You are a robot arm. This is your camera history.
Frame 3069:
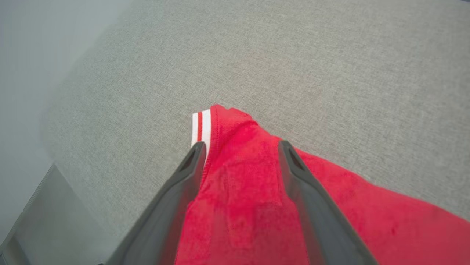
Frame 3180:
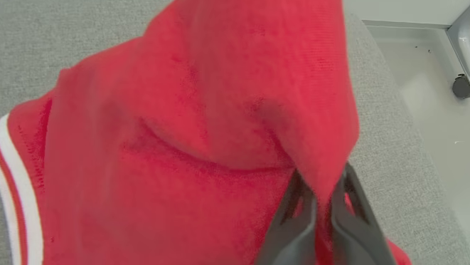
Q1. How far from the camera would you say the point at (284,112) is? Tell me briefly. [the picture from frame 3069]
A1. Close to 18.5 cm.

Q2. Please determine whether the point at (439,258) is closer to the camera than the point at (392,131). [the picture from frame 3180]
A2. Yes

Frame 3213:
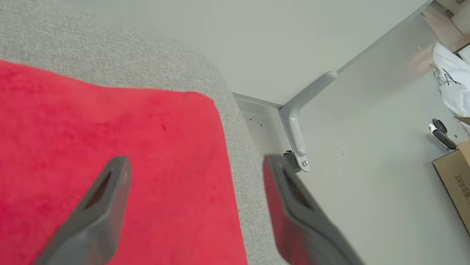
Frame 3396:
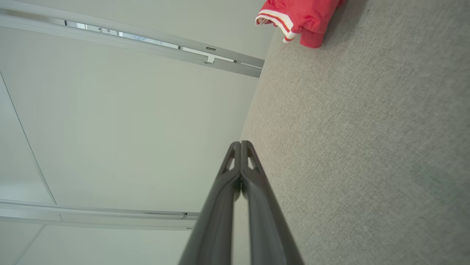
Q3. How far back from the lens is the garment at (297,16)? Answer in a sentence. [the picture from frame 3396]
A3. I'd estimate 18.1 cm.

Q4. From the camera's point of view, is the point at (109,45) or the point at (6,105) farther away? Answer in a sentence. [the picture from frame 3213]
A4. I'd go with the point at (109,45).

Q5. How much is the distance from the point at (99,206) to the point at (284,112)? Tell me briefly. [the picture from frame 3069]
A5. 25.7 cm or so.

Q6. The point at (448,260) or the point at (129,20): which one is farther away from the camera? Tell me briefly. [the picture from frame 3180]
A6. Looks like the point at (129,20).

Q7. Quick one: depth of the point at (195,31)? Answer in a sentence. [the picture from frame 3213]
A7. The depth is 68.5 cm.

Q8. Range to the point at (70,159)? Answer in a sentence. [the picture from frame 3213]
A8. Its depth is about 13.2 cm.

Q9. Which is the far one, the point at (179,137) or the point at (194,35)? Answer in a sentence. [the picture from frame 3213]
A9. It's the point at (194,35).

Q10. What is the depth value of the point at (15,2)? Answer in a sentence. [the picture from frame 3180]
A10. The depth is 29.8 cm.

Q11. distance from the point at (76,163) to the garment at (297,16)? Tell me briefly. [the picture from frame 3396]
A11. Roughly 117.6 cm in a straight line.

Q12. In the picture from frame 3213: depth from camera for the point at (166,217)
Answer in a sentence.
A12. The camera is 15.4 cm from the point at (166,217).

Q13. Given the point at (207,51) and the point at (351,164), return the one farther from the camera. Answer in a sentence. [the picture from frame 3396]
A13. I think the point at (207,51).

